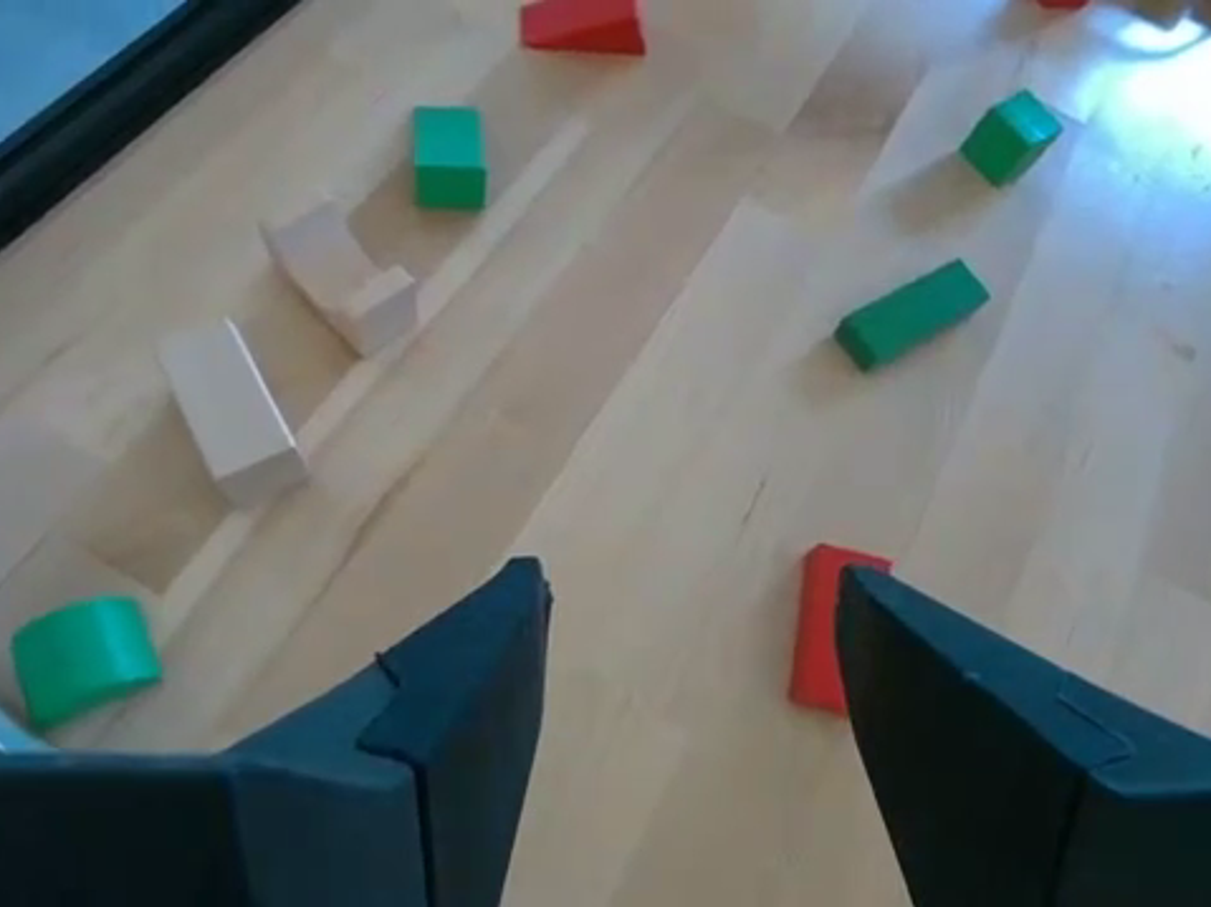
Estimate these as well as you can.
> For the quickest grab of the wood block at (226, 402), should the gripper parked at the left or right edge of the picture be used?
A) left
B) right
A
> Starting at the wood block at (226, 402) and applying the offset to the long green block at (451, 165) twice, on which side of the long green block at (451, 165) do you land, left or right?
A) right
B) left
A
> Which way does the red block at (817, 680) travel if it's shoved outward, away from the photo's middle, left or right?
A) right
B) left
A
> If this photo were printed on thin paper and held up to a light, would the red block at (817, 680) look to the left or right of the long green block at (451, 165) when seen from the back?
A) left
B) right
A
